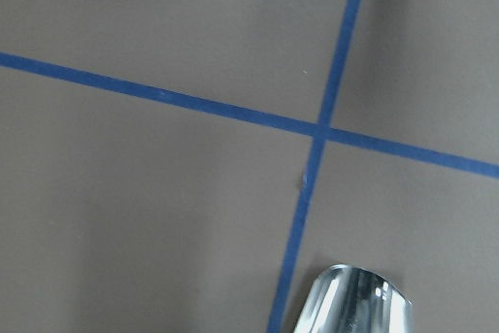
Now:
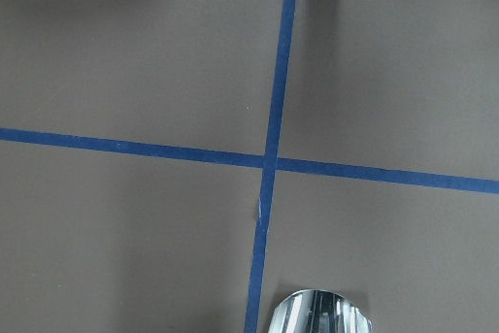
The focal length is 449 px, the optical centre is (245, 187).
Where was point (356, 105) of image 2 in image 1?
[416, 82]
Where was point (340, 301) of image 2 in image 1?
[380, 282]
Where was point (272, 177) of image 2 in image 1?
[321, 146]
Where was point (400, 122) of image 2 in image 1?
[458, 105]
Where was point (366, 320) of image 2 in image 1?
[405, 303]
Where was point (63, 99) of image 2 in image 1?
[104, 36]
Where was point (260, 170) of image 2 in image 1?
[310, 138]
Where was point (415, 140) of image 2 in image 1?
[471, 125]
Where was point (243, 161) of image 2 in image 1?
[292, 126]
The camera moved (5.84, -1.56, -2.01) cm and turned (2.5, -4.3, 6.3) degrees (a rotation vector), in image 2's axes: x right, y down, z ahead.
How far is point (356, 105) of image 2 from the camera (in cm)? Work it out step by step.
In image 1: (416, 82)
Lens distortion: small
With the camera's turn undone = (416, 82) rotated by (-2.5, 4.3, -6.3) degrees = (442, 79)
Shift in x = 442 − 356 = 86 px
Pixels from centre = 442 − 245 = 197 px
Depth = (focal length × move right − pixels from centre × move ahead) ÷ shift = (449 × 5.84 − 197 × (-2.01)) ÷ 86 = (2622.16 − (-395.97)) ÷ 86 = 3018.13 ÷ 86 = 35.1 cm
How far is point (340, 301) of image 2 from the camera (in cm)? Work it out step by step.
In image 1: (380, 282)
Lens distortion: small
With the camera's turn undone = (380, 282) rotated by (-2.5, 4.3, -6.3) degrees = (430, 288)
Shift in x = 430 − 340 = 90 px
Pixels from centre = 430 − 245 = 185 px
Depth = (focal length × move right − pixels from centre × move ahead) ÷ shift = (449 × 5.84 − 185 × (-2.01)) ÷ 90 = (2622.16 − (-371.85)) ÷ 90 = 2994.01 ÷ 90 = 33.3 cm
